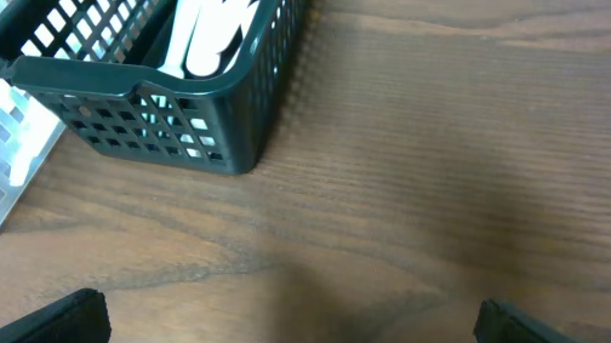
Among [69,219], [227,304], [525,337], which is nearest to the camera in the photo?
[525,337]

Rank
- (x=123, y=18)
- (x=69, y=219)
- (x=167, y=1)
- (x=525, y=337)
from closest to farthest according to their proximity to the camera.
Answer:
(x=525, y=337) → (x=69, y=219) → (x=123, y=18) → (x=167, y=1)

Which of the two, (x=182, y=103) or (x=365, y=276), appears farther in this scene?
(x=365, y=276)

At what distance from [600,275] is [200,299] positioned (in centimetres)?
18.8

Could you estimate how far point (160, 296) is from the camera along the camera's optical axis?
0.19m

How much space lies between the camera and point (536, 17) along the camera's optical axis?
28.5 cm

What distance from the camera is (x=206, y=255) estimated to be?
20.0 centimetres

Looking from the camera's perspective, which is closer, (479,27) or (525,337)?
(525,337)

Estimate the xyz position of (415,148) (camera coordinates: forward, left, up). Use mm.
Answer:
(229, -63, 13)

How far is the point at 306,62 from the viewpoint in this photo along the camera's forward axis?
272 mm

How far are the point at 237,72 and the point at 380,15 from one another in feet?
0.60

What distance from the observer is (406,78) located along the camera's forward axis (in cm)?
25.9

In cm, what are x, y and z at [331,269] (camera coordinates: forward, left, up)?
(19.3, -1.3, -4.8)

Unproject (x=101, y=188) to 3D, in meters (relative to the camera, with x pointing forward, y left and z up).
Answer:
(0.224, 0.120, -0.010)

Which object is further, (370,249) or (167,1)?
(167,1)

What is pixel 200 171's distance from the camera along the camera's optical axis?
227mm

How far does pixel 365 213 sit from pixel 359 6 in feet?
0.57

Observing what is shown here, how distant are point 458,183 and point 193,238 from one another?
0.476ft

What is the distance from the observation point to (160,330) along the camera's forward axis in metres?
0.18

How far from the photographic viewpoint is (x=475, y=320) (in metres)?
0.18

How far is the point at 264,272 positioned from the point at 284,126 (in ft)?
0.30

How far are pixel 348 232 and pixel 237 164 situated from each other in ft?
0.22

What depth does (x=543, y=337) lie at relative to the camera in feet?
0.24
